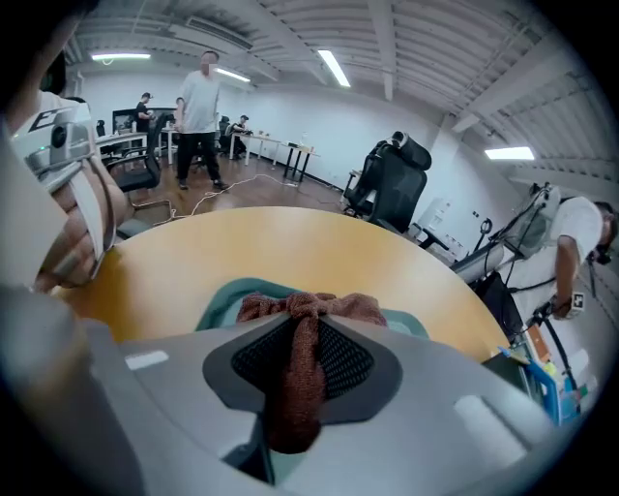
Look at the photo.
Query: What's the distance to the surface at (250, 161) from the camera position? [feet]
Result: The depth is 12.3 feet.
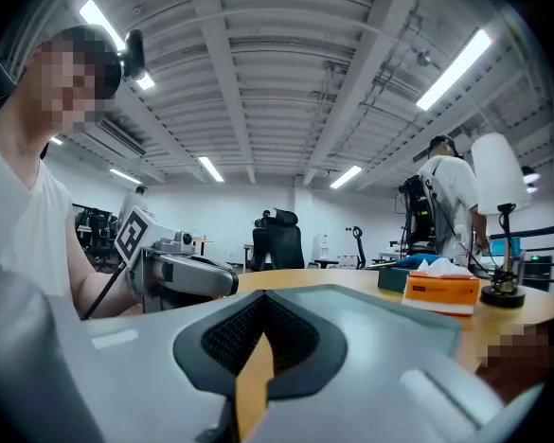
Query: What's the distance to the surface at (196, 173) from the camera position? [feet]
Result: The depth is 12.2 feet.
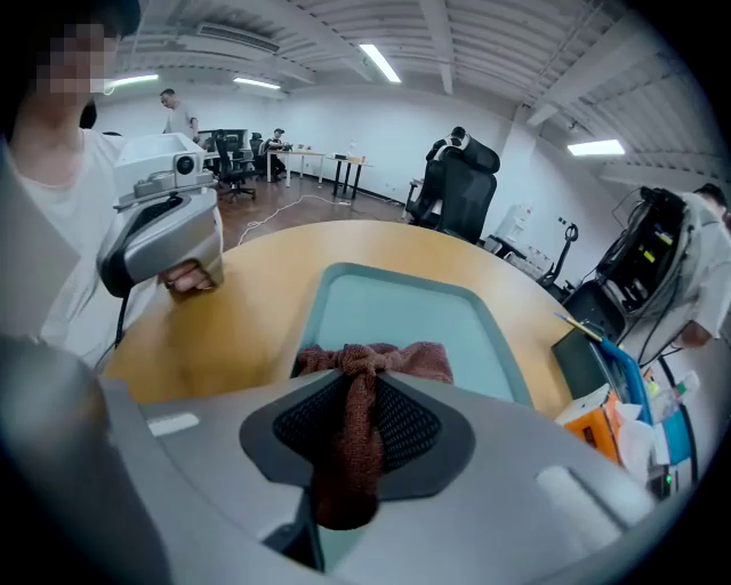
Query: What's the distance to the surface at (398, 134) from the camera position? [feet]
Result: The depth is 9.5 feet.
